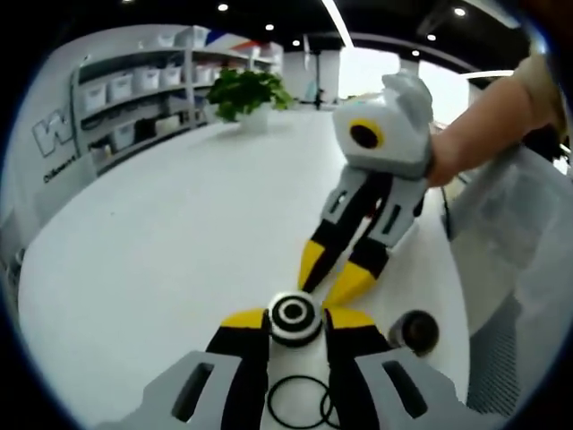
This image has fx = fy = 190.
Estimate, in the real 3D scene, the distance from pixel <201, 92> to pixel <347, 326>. 3.123 m
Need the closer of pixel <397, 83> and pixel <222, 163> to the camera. pixel <397, 83>
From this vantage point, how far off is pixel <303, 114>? 1.322 m
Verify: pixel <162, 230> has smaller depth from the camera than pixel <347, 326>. no
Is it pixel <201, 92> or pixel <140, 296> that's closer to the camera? pixel <140, 296>
